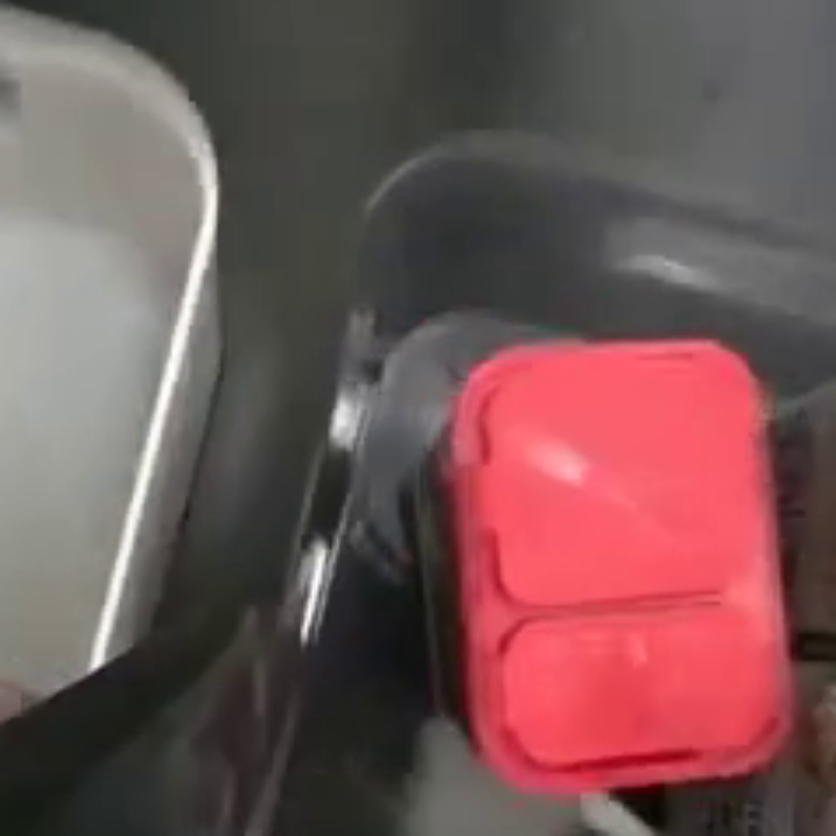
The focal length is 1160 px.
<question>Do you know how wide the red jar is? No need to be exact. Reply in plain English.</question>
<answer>Somewhere near 5 cm.</answer>
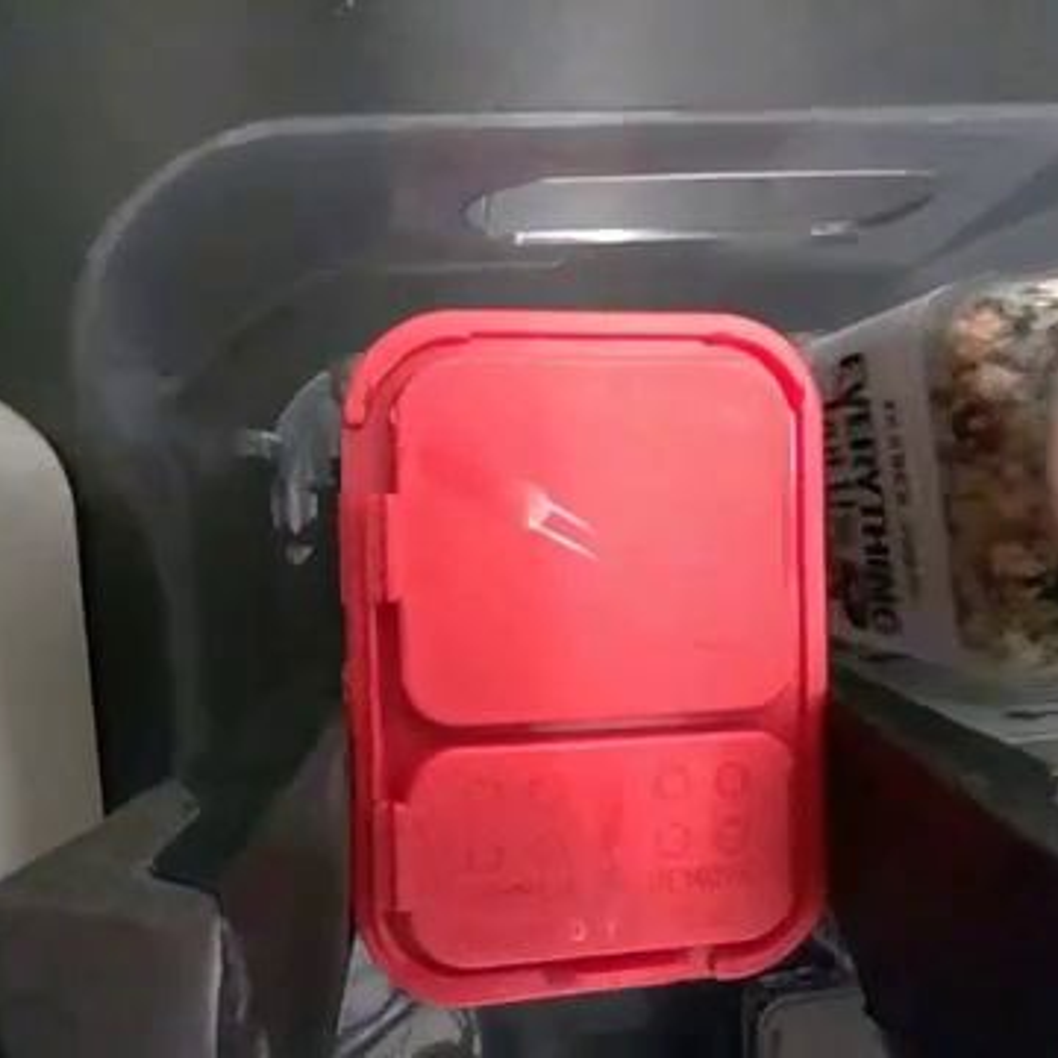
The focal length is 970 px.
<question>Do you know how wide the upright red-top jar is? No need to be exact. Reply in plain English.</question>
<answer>Somewhere near 4 cm.</answer>
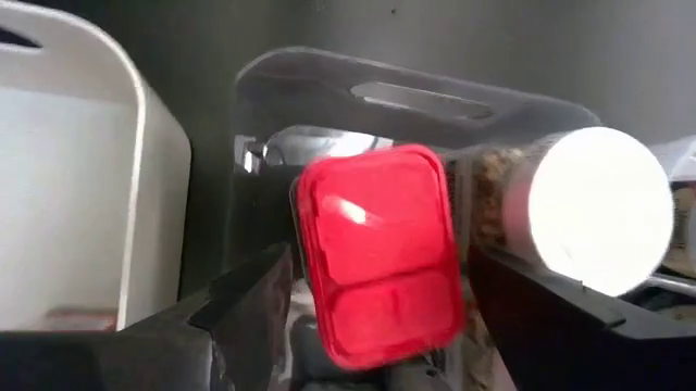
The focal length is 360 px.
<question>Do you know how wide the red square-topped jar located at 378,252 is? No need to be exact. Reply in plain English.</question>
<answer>Somewhere near 4 cm.</answer>
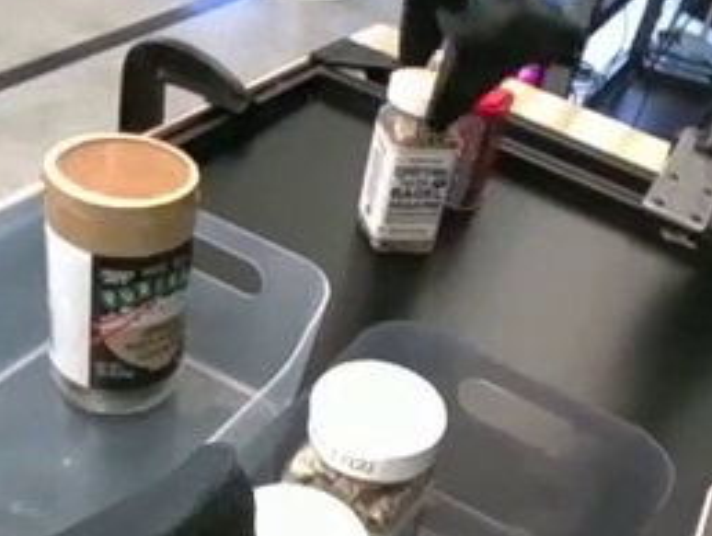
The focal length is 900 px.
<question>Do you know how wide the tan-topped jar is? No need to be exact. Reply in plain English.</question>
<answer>Somewhere near 6 cm.</answer>
